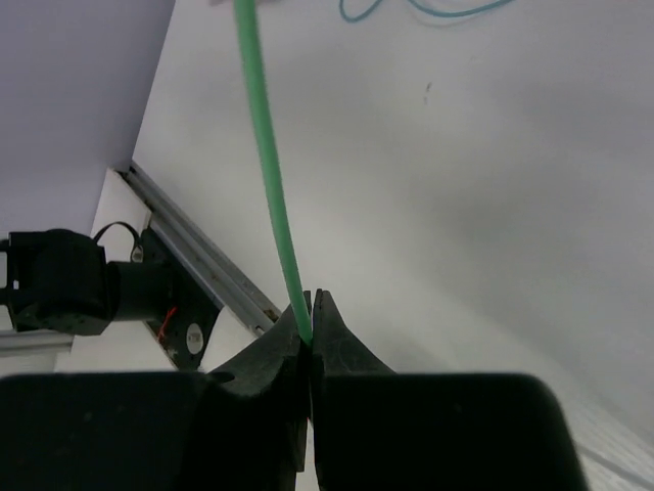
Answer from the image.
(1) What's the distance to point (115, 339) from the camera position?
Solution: Along the camera's viewing axis, point (115, 339) is 54.8 centimetres out.
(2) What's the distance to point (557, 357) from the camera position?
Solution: Along the camera's viewing axis, point (557, 357) is 17.9 centimetres out.
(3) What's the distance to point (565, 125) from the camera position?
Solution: Along the camera's viewing axis, point (565, 125) is 18.4 centimetres out.
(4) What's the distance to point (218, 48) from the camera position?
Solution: Along the camera's viewing axis, point (218, 48) is 41.8 centimetres out.
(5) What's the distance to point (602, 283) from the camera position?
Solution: Along the camera's viewing axis, point (602, 283) is 17.0 centimetres out.
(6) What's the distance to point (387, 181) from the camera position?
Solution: Along the camera's viewing axis, point (387, 181) is 25.3 centimetres out.
